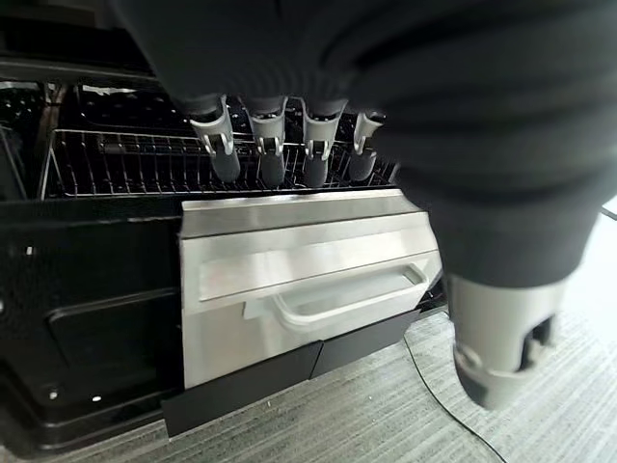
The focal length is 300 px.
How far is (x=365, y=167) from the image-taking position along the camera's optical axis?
0.17 meters

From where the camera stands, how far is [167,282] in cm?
22.0

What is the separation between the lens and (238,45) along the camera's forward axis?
0.06 meters

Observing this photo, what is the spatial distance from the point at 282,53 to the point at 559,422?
3.870ft

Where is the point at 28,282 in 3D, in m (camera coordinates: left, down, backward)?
(0.175, 0.021, -0.182)

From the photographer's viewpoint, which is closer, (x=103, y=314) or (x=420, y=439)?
(x=103, y=314)

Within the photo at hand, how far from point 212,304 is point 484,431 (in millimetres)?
866

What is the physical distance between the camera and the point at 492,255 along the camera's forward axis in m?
0.07

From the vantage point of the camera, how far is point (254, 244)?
0.20 meters

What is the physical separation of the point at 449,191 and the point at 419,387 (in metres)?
0.89

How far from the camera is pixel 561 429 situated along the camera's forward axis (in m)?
0.83

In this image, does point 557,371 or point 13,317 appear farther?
point 557,371

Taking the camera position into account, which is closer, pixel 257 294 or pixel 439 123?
pixel 439 123

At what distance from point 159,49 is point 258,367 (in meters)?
0.30

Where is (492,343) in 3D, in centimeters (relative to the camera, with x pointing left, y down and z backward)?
(-4.5, 2.5, -7.7)

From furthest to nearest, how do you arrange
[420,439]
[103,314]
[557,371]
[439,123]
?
[557,371] → [420,439] → [103,314] → [439,123]

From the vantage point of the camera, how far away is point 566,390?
37.29 inches

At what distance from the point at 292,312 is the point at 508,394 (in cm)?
18.6

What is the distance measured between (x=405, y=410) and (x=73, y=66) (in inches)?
34.50

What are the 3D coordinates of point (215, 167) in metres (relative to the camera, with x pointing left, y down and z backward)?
(0.053, -0.043, -0.158)

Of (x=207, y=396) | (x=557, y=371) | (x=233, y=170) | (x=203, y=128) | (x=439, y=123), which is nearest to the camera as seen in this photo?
(x=439, y=123)

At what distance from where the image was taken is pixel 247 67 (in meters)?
0.07

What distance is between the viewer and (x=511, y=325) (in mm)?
74
